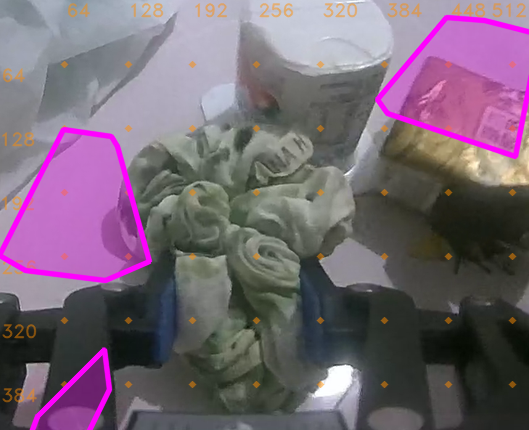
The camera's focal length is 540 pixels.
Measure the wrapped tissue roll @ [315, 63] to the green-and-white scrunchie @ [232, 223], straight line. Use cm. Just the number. 5.2
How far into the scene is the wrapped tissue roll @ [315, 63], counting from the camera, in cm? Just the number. 15.3
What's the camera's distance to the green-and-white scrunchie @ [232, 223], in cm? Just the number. 14.2
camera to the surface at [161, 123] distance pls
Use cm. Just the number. 20.5
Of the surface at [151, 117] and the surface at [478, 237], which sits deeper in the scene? surface at [151, 117]
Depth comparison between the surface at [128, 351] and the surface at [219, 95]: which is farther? surface at [219, 95]
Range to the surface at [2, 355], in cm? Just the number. 8.2
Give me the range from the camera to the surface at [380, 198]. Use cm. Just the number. 19.7
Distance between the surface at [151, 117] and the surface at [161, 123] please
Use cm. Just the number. 0.5
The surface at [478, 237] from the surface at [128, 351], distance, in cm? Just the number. 12.3
